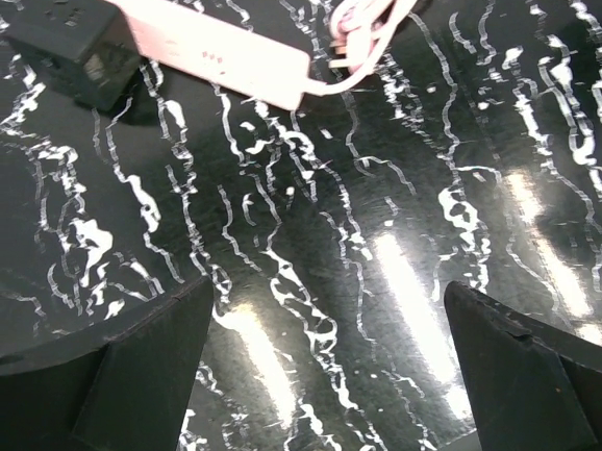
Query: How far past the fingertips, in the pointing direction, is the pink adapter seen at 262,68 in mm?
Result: 225 mm more.
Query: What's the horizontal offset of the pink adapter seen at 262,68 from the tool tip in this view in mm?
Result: Probably 56 mm left.
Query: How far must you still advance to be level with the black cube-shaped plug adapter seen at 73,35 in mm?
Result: About 212 mm.
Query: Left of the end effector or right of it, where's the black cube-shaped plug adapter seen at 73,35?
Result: Left, I think.
